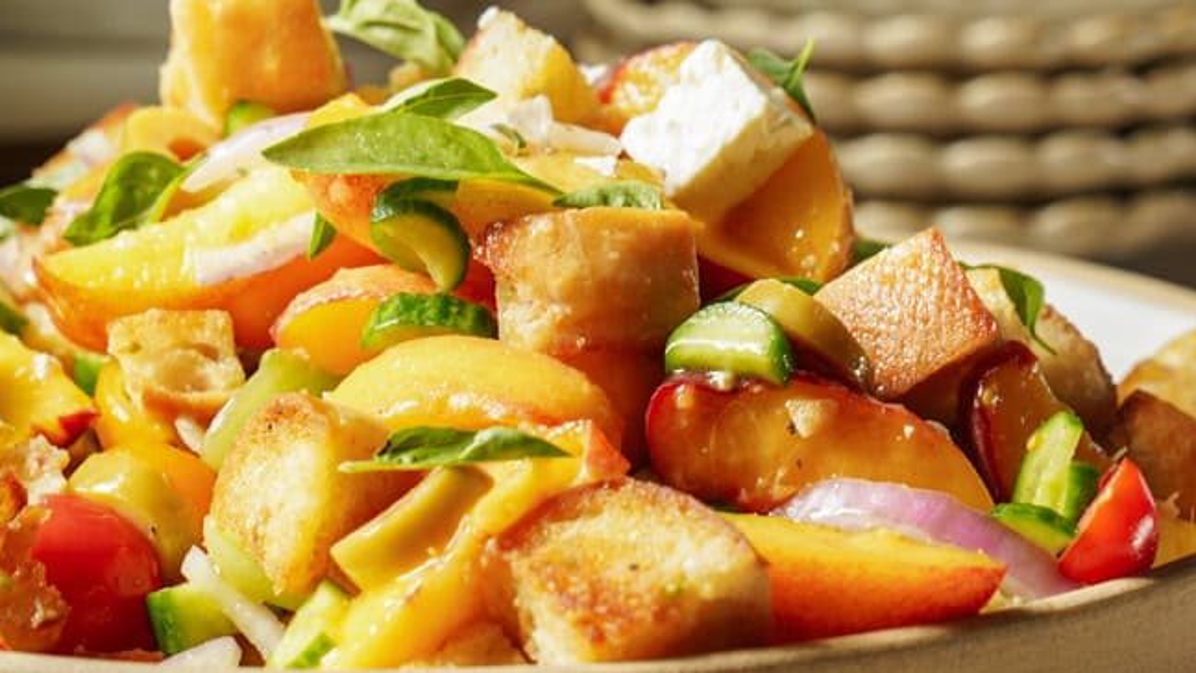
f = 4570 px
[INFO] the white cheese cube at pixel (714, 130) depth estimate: 73 centimeters.
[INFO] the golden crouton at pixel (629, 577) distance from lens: 67 centimeters.
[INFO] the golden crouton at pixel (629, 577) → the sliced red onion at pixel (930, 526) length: 5 centimeters.
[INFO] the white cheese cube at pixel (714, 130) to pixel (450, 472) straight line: 8 centimeters.
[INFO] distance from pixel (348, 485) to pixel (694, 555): 6 centimeters.
